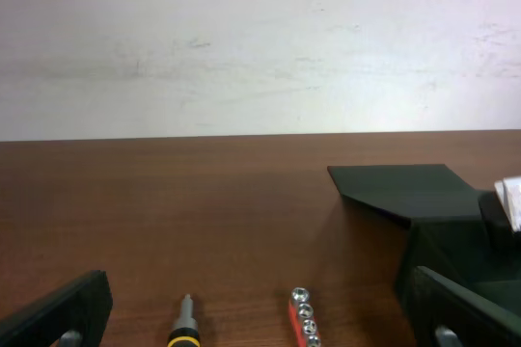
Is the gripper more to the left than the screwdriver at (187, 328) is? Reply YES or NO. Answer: NO
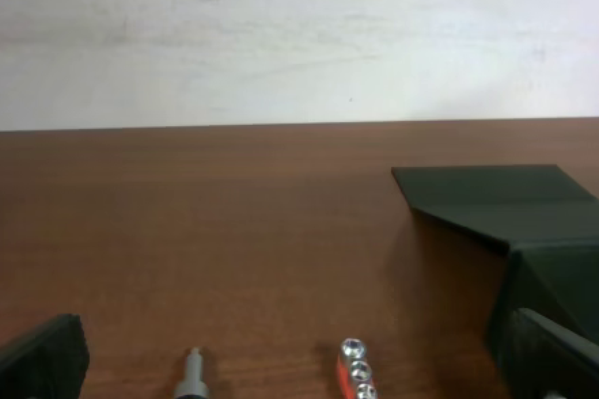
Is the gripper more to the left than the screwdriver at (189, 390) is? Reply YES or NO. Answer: NO
